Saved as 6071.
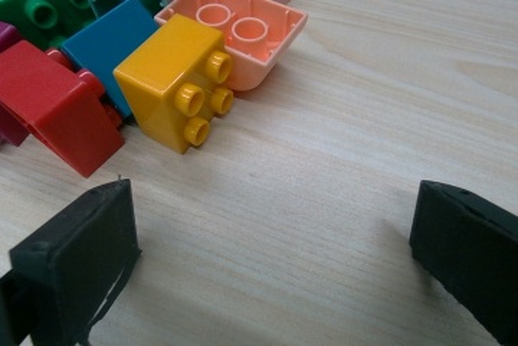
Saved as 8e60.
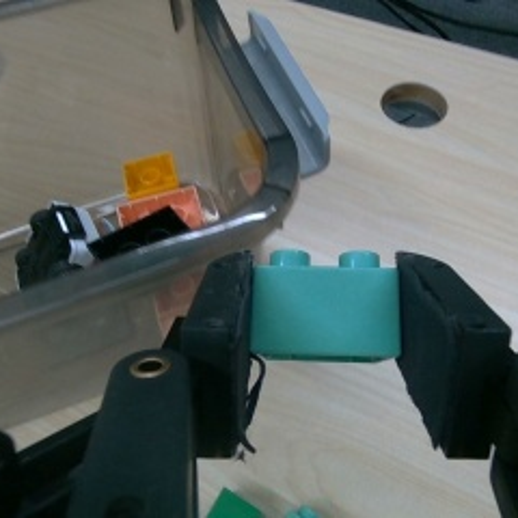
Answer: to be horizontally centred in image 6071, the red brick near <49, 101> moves right.
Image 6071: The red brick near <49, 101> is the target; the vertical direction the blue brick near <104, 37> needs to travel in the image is down.
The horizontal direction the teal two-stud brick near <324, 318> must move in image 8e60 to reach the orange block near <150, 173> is left.
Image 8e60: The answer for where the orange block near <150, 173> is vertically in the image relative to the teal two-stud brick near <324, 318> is up.
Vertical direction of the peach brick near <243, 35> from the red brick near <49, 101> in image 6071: up
